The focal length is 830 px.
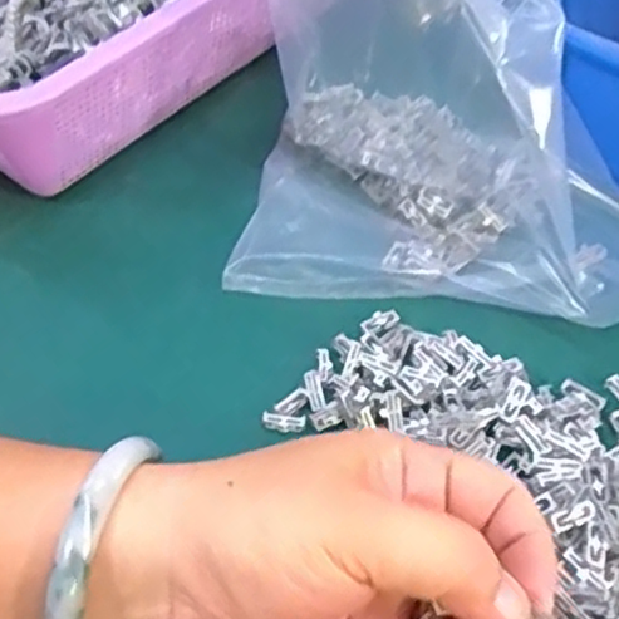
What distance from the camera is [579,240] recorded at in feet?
1.182

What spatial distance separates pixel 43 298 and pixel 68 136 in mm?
73

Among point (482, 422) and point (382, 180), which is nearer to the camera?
point (482, 422)

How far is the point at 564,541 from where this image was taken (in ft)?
0.918

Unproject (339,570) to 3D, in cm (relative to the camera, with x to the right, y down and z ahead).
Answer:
(0.7, 6.4, 20.5)

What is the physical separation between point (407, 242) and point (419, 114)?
69 mm

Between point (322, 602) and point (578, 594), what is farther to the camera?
point (578, 594)

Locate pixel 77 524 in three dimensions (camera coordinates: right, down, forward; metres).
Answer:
(-0.062, 0.057, 0.214)

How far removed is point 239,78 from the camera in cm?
46.6

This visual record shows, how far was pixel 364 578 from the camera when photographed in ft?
0.677

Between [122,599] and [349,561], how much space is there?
6.5 cm

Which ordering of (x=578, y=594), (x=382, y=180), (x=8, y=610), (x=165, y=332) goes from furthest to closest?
(x=382, y=180)
(x=165, y=332)
(x=578, y=594)
(x=8, y=610)

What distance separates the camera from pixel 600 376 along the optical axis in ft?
1.110

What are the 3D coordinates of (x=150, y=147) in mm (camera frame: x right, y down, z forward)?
(-84, -85, 428)

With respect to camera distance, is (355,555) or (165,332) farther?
(165,332)

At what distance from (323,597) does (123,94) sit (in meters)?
0.257

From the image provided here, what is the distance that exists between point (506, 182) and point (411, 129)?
5.1 cm

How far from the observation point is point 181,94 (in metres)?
0.427

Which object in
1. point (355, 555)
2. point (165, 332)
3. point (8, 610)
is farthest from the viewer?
point (165, 332)

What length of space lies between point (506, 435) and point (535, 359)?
0.151 feet

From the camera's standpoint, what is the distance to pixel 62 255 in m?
0.373

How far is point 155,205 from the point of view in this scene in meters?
0.394

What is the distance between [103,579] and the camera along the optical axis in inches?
8.57
